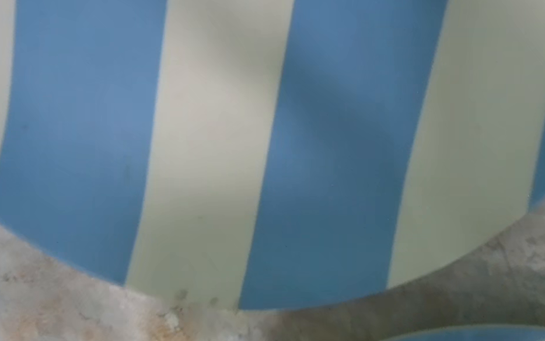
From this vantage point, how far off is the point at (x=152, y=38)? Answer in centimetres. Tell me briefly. 10.1 centimetres.
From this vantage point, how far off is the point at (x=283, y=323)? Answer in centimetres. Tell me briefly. 10.9 centimetres.
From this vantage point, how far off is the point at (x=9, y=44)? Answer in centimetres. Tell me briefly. 10.3 centimetres.
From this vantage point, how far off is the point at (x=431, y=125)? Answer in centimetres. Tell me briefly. 9.8 centimetres.
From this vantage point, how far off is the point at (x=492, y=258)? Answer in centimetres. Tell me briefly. 10.3 centimetres.
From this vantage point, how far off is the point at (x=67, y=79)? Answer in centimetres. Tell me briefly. 10.3 centimetres.
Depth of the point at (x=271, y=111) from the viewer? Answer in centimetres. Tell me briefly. Estimated at 10.1 centimetres.
